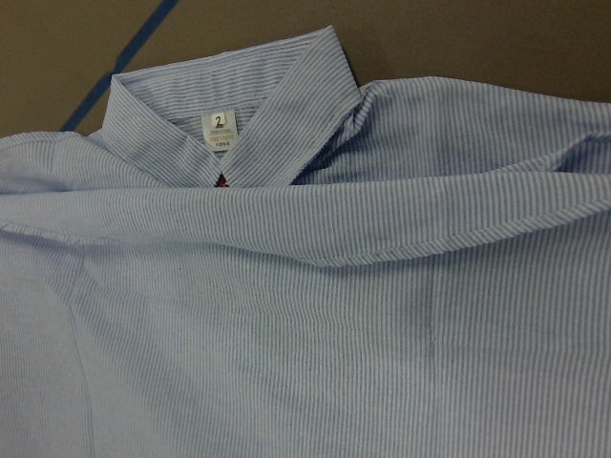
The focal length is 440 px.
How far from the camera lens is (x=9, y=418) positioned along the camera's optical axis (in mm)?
382

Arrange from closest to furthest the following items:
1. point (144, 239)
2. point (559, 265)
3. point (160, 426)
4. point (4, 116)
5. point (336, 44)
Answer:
point (559, 265) < point (336, 44) < point (144, 239) < point (160, 426) < point (4, 116)

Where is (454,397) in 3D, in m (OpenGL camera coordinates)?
(0.076, -0.088, -0.227)

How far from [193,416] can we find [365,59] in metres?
0.248

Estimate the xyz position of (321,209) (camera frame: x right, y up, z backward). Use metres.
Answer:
(0.007, 0.009, -0.217)

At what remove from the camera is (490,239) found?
19.4 centimetres

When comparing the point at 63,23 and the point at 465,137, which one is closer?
the point at 465,137

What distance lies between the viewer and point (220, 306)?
0.919 feet

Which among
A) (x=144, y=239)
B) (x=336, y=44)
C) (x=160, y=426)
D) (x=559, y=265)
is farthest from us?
(x=160, y=426)

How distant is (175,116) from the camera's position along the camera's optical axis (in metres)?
0.291

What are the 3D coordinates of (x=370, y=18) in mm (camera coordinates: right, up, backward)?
(36, 119, -251)

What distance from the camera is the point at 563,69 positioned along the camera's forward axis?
21.9 cm

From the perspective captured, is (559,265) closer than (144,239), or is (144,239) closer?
(559,265)

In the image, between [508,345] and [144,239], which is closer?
[508,345]

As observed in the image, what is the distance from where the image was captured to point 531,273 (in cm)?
21.3

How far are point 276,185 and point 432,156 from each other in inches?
3.52

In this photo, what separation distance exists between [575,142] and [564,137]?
0.062ft

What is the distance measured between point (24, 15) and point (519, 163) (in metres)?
0.366

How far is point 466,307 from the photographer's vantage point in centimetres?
22.4

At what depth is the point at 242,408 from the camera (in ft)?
0.898

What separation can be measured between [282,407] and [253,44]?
0.222 meters

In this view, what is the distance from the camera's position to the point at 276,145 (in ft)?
0.856

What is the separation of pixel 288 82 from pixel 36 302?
0.276m
